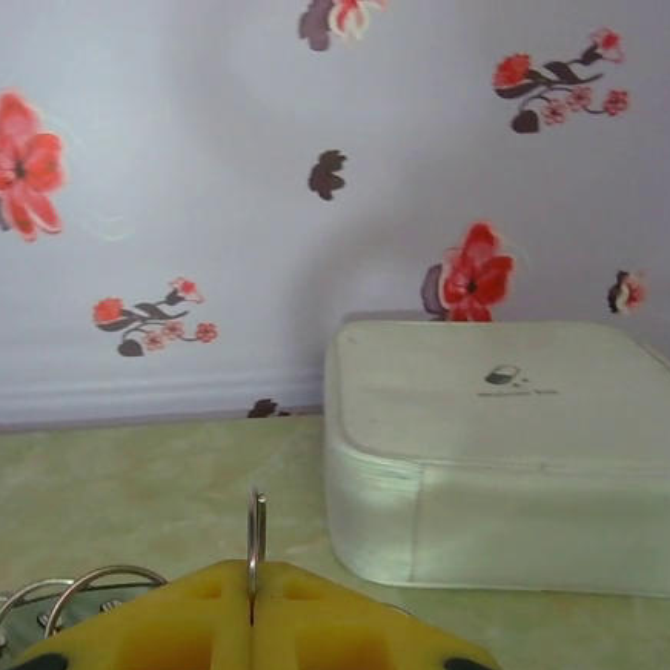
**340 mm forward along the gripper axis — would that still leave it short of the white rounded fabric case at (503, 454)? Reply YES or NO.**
NO

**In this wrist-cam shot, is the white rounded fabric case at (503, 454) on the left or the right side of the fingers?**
Right

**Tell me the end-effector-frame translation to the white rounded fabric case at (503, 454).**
Right: 144 mm / down: 142 mm / forward: 215 mm

